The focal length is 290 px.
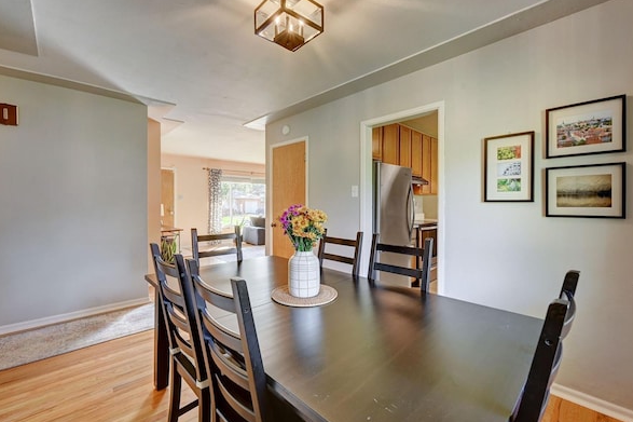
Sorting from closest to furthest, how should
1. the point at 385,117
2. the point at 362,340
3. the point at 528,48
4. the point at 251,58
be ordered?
1. the point at 362,340
2. the point at 528,48
3. the point at 251,58
4. the point at 385,117

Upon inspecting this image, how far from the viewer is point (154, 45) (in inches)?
82.8

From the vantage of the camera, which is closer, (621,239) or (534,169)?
(621,239)

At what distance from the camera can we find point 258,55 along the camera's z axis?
2239 mm

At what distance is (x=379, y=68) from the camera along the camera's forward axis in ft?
7.91

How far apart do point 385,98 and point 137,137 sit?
9.16 ft

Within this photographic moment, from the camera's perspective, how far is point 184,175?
7621 mm

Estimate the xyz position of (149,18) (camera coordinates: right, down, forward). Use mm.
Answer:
(-1035, -1191, 1795)

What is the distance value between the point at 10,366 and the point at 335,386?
8.98 ft

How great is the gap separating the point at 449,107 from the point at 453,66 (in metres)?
0.31

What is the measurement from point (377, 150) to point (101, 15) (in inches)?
101

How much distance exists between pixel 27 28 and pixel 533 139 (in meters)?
3.39

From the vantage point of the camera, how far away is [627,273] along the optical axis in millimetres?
1578

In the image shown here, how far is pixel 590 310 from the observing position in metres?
1.69

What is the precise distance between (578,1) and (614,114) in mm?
667

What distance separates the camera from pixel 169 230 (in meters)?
4.80

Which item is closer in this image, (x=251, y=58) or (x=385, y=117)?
(x=251, y=58)

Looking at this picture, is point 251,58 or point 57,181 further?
point 57,181

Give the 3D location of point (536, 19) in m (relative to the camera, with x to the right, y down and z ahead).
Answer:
(1.36, -1.18, 1.75)

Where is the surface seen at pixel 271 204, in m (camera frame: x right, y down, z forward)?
(-0.65, -0.10, 4.20)

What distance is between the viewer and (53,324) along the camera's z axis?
285cm

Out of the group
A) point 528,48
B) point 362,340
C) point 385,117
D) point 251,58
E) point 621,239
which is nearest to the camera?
point 362,340

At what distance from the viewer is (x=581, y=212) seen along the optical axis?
5.55ft
